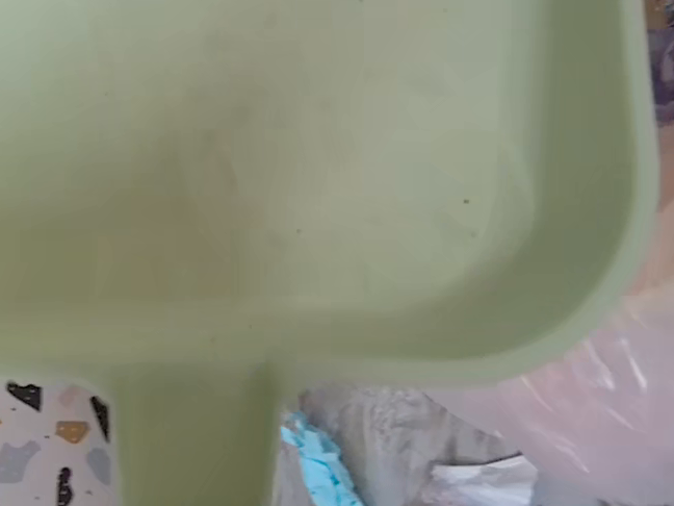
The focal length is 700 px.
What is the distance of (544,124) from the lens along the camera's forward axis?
0.117 meters

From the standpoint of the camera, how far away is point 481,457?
0.457 metres

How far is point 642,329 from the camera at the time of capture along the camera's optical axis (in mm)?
151

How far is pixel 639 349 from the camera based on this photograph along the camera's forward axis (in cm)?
15.3

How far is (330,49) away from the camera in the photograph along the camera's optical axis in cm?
11.3

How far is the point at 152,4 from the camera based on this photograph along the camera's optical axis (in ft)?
0.351

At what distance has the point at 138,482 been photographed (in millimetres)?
79

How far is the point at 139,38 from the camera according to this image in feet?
0.349

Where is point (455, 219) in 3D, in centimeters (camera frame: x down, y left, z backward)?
(-0.5, -1.7, -11.7)

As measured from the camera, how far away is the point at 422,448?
482 millimetres
